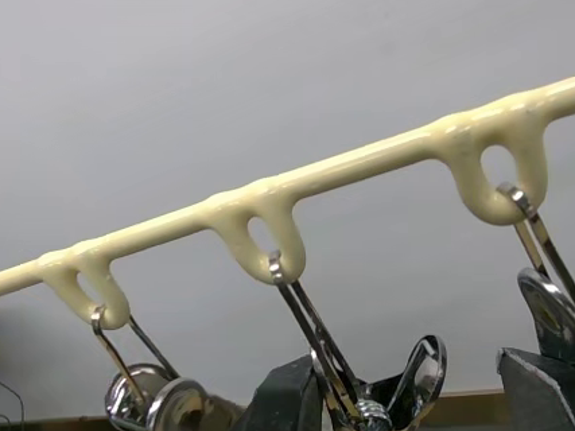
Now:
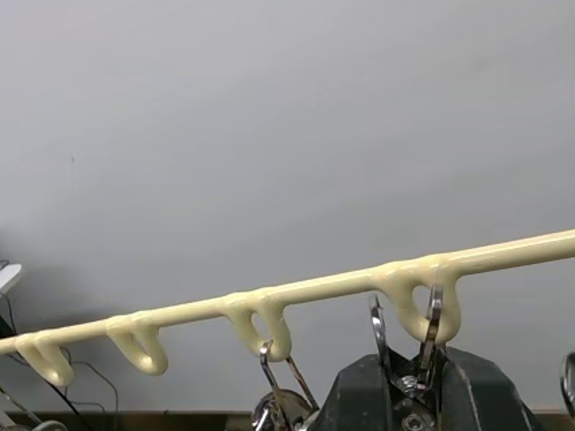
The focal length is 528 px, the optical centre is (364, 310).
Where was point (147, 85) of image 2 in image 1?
[34, 65]
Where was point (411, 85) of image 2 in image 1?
[321, 68]
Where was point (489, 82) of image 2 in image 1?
[399, 66]
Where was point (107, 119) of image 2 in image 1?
out of view
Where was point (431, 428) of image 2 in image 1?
on the gripper
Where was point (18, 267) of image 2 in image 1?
out of view
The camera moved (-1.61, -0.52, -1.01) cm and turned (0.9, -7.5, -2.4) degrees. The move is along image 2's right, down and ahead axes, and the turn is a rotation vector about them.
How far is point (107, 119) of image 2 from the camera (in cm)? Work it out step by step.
Match in image 1: out of view, so can't triangulate
Depth by eye ~ 80.9 cm
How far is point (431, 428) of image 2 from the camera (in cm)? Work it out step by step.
Match in image 1: it moves with the camera, so can't triangulate
Depth by eye ~ 10.0 cm
